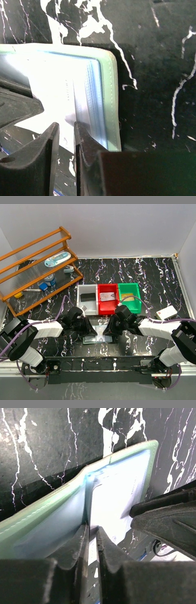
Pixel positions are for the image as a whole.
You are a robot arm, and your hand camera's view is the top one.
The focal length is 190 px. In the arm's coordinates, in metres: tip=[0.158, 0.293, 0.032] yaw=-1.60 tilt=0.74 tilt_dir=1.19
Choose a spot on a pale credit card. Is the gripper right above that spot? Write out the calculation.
Pale credit card: pixel (56, 94)
Going straight down, the gripper lands at: (81, 113)
Error right in the picture ≈ -0.018 m
Error up in the picture ≈ 0.018 m
Picture right, in the arm's axes = (cos(yaw), sin(yaw)) = (cos(-1.60), sin(-1.60)) = (-0.029, -1.000)
Picture up, in the arm's axes = (-sin(yaw), cos(yaw)) = (1.000, -0.029)
Move = error right · picture right + error up · picture up = -0.018 · (-0.029, -1.000) + 0.018 · (1.000, -0.029) = (0.019, 0.017) m
New position = tip + move = (0.158, 0.293) + (0.019, 0.017) = (0.177, 0.310) m
Length of the move = √(0.019² + 0.017²) = 0.025 m
Lined up (within 0.02 m)? 0.025 ≥ 0.02, so no
